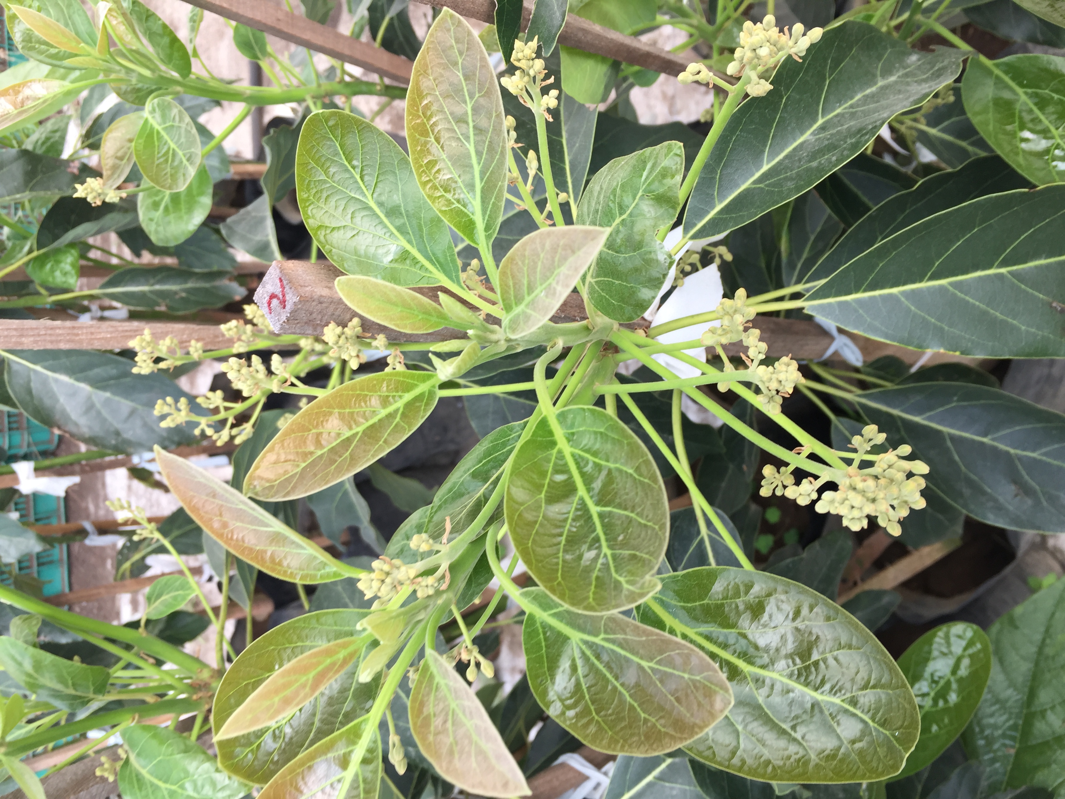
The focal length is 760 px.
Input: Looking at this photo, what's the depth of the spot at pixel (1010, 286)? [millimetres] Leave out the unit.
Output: 317
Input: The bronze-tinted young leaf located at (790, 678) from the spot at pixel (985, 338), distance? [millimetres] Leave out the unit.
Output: 163
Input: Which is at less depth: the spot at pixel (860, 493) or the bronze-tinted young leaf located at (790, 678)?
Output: spot at pixel (860, 493)
